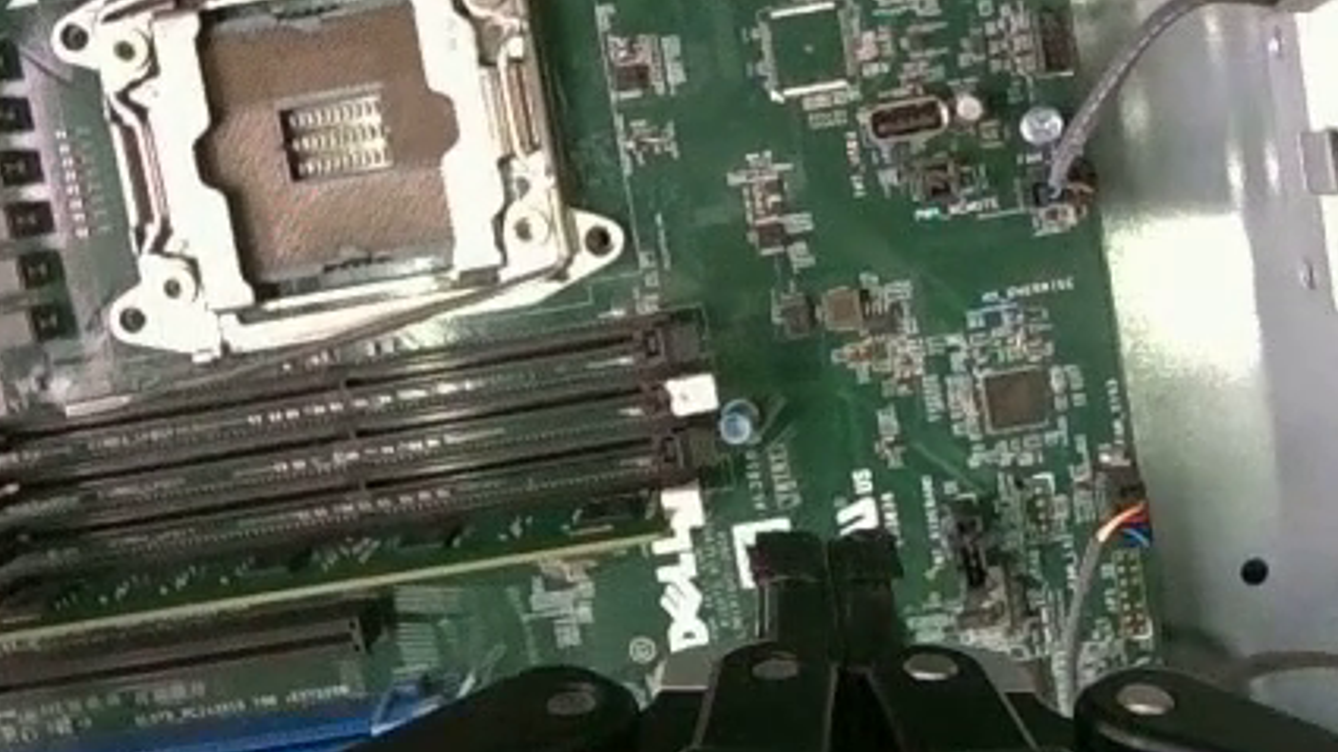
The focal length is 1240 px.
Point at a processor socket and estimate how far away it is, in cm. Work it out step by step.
Location: (325, 111)
Edge pixels: (122, 175), (544, 101)
Size in the image = √((544 - 122)² + (175 - 101)²) = 428 px
True size ≈ 8.3 cm
Depth = focal length · true size / size in the image = 1240 · 8.3 / 428 = 24.0 cm
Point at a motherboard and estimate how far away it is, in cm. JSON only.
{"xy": [335, 328], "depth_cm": 24.2}
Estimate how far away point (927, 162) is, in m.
0.236
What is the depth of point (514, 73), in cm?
23.4
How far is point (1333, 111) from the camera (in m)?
0.158
